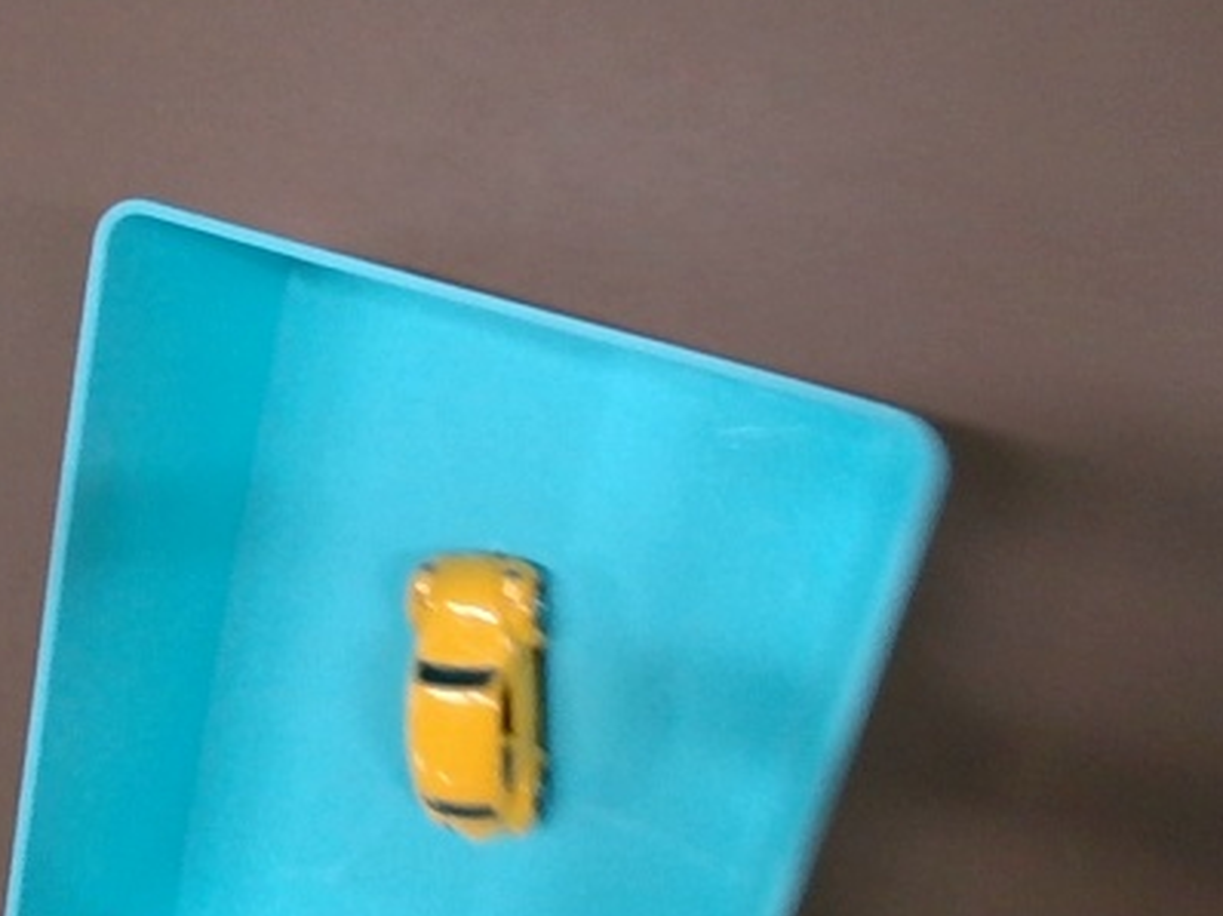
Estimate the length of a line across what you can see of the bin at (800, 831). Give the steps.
Physical span ≈ 24.5 cm
Edges: (37, 681), (798, 891)
Span in the image = √((798 - 37)² + (891 - 681)²) = 789 px
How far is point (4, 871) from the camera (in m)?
0.53
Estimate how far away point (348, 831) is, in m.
0.48
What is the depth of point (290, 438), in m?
0.45
